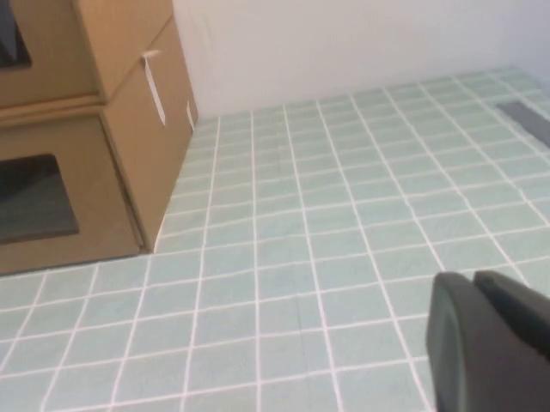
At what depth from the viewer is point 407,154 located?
1.910 feet

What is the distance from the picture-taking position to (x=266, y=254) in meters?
0.457

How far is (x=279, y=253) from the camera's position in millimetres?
455

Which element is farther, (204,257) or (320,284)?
(204,257)

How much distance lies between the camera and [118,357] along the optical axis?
0.377 m

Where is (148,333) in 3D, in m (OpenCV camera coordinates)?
(-0.090, 0.092, 0.393)

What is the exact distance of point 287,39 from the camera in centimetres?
72.6

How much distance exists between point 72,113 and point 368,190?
28.6 cm

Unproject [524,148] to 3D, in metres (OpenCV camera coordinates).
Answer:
(0.270, -0.067, 0.552)

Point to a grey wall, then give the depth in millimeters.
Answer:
[343, 42], 734 millimeters

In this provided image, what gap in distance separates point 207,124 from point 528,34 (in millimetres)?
479

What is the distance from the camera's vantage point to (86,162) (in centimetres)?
43.3

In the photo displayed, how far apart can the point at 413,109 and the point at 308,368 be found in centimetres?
46.0

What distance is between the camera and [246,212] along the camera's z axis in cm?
52.9

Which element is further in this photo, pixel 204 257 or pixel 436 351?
pixel 204 257

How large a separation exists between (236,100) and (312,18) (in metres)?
0.158

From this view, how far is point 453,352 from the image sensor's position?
0.078 metres

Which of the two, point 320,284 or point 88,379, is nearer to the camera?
point 88,379
